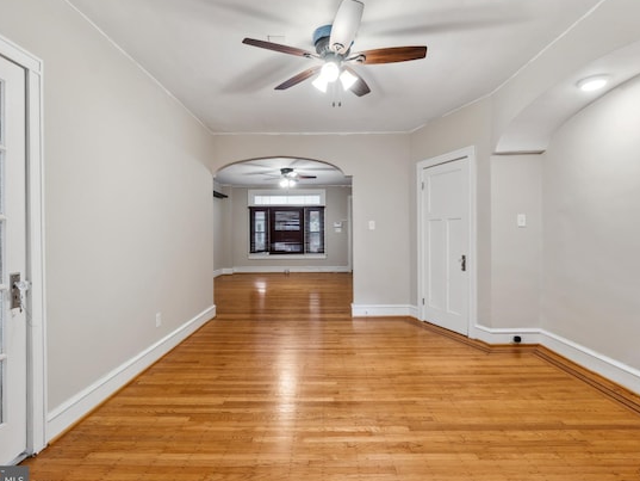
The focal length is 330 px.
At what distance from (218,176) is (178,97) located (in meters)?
4.93

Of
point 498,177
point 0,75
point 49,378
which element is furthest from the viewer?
point 498,177

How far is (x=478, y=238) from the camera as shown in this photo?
357 cm

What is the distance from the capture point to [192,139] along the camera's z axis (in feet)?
12.8

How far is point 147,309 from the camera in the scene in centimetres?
297

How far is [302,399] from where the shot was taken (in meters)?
2.41

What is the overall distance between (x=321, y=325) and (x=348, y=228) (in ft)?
18.7

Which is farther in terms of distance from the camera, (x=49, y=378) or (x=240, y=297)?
(x=240, y=297)

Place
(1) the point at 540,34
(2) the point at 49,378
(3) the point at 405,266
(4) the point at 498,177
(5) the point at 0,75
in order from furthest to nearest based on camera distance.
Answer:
(3) the point at 405,266, (4) the point at 498,177, (1) the point at 540,34, (2) the point at 49,378, (5) the point at 0,75

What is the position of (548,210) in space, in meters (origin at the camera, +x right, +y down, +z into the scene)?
(2.35, -0.31, 3.28)

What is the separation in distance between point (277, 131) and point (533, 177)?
3149mm

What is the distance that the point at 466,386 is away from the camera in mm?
2579

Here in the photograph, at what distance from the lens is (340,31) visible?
1928mm

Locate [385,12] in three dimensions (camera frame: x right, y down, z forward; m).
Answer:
(0.43, -1.47, 2.08)

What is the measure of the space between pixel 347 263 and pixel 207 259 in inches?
229

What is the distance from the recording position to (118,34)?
2.35m

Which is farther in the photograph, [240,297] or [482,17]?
[240,297]

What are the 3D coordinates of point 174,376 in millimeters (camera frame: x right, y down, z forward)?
(-1238, 1159, 2824)

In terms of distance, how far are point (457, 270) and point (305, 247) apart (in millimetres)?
6425

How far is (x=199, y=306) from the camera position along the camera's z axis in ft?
13.9

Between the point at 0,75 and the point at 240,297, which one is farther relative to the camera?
the point at 240,297

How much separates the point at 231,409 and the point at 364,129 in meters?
3.62

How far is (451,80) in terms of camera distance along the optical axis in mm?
2990
